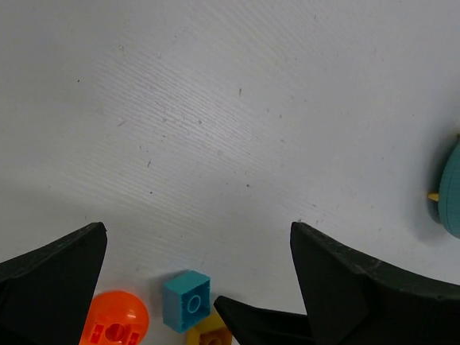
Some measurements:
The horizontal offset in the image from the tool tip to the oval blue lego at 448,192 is twenty-nine centimetres right.
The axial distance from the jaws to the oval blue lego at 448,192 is fifteen centimetres.
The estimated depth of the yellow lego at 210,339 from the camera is twenty-four centimetres.
